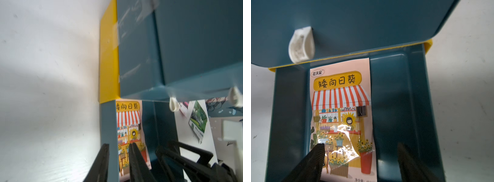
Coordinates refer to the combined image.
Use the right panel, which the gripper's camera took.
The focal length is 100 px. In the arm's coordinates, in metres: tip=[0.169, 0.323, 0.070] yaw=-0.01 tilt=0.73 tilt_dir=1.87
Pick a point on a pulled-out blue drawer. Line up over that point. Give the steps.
Pulled-out blue drawer: pixel (400, 110)
Where the gripper would land: (370, 136)
Offset right in the picture ≈ 0.044 m
Offset up in the picture ≈ 0.035 m
Picture right, in the arm's axes = (cos(yaw), sin(yaw)) = (cos(-0.01), sin(-0.01)) = (1.000, -0.010)
Picture up, in the arm's axes = (-sin(yaw), cos(yaw)) = (0.010, 1.000)
Move = offset right × picture right + offset up × picture up = 0.044 × (1.000, -0.010) + 0.035 × (0.010, 1.000) = (0.044, 0.035) m
Goal = tip + move = (0.169, 0.323) + (0.044, 0.035) = (0.213, 0.358) m
Length of the move = √(0.044² + 0.035²) = 0.056 m
Already lined up (within 0.02 m)? 0.056 ≥ 0.02, so no
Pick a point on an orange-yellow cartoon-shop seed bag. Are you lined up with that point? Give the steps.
Orange-yellow cartoon-shop seed bag: pixel (341, 110)
Where the gripper would land: (370, 136)
Offset right in the picture ≈ -0.046 m
Offset up in the picture ≈ 0.036 m
Picture right, in the arm's axes = (cos(yaw), sin(yaw)) = (cos(-0.01), sin(-0.01)) = (1.000, -0.010)
Picture up, in the arm's axes = (-sin(yaw), cos(yaw)) = (0.010, 1.000)
Move = offset right × picture right + offset up × picture up = -0.046 × (1.000, -0.010) + 0.036 × (0.010, 1.000) = (-0.046, 0.036) m
Goal = tip + move = (0.169, 0.323) + (-0.046, 0.036) = (0.123, 0.359) m
Length of the move = √((-0.046)² + 0.036²) = 0.058 m
Lined up (within 0.02 m)? 0.058 ≥ 0.02, so no
